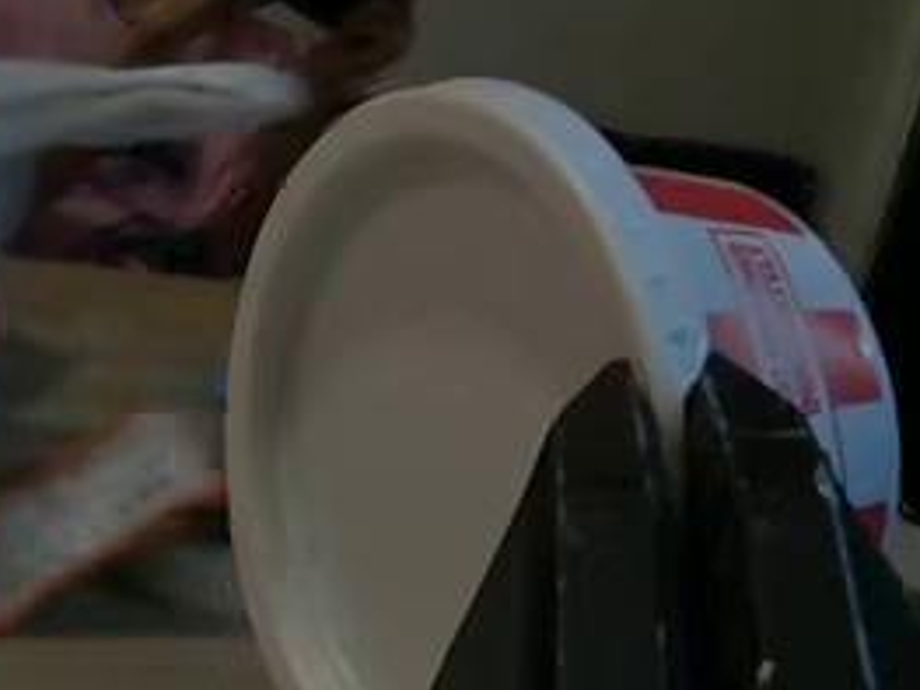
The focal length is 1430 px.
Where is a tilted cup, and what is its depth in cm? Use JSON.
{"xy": [376, 422], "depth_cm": 14.7}
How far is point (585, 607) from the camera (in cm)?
7.7
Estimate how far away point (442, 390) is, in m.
0.139
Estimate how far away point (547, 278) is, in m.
0.127
